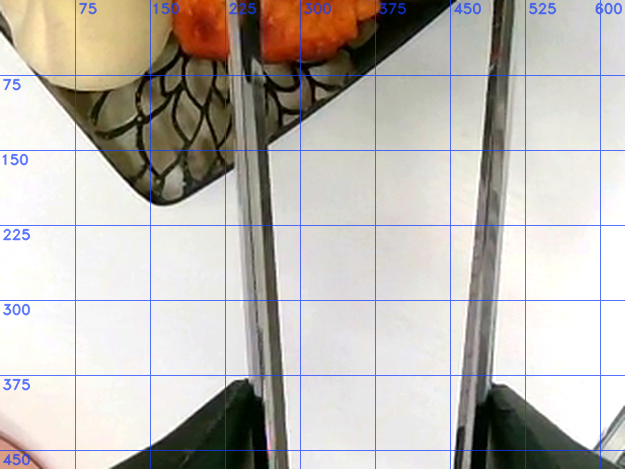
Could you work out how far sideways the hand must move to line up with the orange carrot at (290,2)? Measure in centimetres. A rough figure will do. Roughly 3 centimeters to the left for the orange carrot at (290,2).
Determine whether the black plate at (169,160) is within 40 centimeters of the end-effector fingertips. Yes
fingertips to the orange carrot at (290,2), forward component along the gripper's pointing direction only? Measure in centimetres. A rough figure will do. 12 centimeters.
